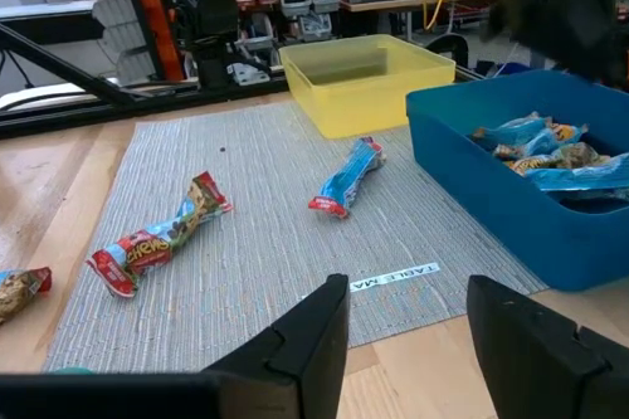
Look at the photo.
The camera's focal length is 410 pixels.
L/R offset to the small white label from the tips? I need it in m. Use signs: + is right. +0.031
From the jaws, how far left or right is the blue tray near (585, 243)? I need it in m. Count right as positive. +0.114
